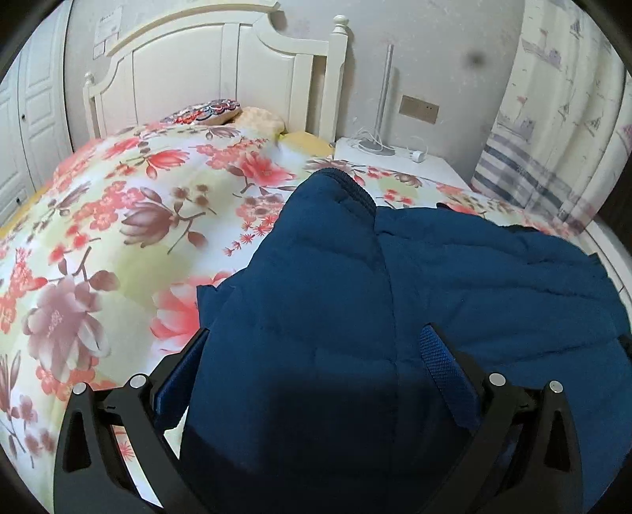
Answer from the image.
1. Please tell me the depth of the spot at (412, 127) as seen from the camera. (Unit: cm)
About 91.3 centimetres.
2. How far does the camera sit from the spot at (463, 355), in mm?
About 79 millimetres.
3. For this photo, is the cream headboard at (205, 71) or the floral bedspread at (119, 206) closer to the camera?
The floral bedspread.
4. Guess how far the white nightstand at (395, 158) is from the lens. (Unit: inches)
About 33.3 inches.
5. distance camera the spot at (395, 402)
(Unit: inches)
About 3.5 inches.
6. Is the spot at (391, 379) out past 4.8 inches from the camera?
No.
